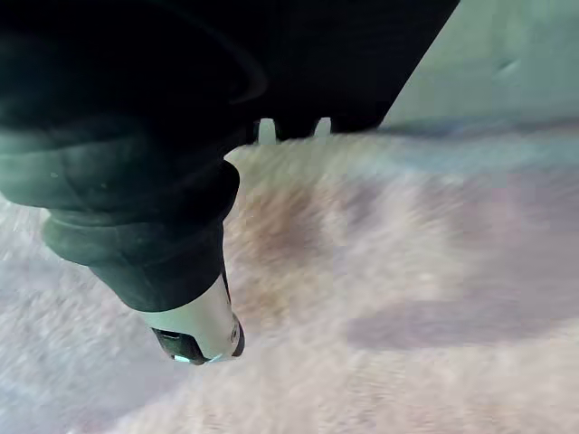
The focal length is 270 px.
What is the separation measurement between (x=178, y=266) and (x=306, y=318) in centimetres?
11.0

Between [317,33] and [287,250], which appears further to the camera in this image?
[287,250]

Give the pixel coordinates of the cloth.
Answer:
(407, 272)

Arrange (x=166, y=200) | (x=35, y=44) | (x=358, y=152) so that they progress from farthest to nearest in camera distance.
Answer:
(x=358, y=152) > (x=166, y=200) > (x=35, y=44)

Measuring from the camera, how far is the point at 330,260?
152mm

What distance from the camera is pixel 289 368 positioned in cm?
16.3

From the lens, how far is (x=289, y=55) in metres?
0.077

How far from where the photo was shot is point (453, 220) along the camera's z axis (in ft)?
0.482

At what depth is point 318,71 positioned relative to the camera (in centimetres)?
9.6

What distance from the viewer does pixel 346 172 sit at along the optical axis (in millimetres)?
142

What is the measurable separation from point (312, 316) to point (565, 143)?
166 millimetres

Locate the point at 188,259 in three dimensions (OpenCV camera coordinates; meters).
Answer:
(-0.023, 0.008, 0.067)

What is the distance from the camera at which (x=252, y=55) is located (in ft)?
0.183

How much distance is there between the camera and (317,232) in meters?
0.149

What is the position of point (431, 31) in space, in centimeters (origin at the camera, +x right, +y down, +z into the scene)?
(4.0, -5.1, 7.1)

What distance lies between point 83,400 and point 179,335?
5.57 inches

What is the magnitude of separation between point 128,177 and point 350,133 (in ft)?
0.351
